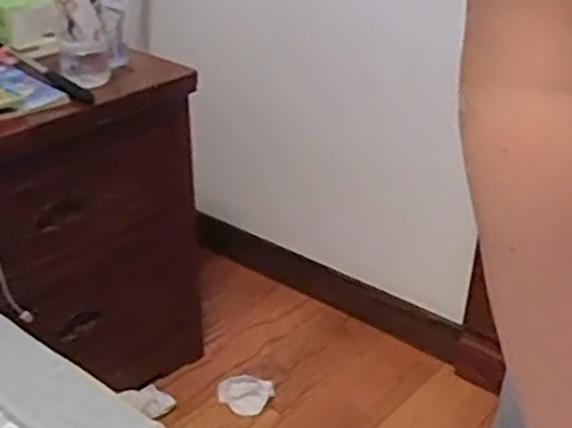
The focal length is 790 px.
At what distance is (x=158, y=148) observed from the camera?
1.16 metres

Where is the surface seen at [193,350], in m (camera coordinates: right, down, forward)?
(-0.163, 0.240, 1.366)

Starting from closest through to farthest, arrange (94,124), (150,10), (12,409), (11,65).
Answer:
(12,409), (94,124), (11,65), (150,10)

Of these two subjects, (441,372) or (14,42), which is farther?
(441,372)

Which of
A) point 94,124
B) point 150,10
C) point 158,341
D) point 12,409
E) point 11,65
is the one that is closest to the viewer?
point 12,409

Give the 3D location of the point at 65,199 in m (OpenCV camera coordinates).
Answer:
(-0.299, -0.019, 1.072)

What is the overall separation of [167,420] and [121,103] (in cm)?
52.0

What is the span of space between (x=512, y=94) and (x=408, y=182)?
106.5 cm

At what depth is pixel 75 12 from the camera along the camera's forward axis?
1.03m

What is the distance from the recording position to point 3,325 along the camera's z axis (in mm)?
601

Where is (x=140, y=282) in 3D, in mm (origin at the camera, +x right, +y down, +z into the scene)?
(-228, 108, 1223)

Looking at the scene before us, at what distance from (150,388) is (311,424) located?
279 mm

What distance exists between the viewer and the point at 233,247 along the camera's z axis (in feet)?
5.34

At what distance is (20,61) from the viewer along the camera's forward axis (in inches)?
47.18

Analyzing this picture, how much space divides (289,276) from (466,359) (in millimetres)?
457

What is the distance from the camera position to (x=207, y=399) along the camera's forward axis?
1.30 m

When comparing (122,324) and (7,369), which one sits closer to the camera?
(7,369)

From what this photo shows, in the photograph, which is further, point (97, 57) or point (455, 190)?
point (455, 190)

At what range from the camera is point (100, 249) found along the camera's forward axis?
1146 mm

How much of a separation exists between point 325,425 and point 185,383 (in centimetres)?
26.0

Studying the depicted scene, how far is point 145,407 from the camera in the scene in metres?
1.28

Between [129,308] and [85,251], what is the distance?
0.449ft

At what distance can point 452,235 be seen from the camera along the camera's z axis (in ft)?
4.36
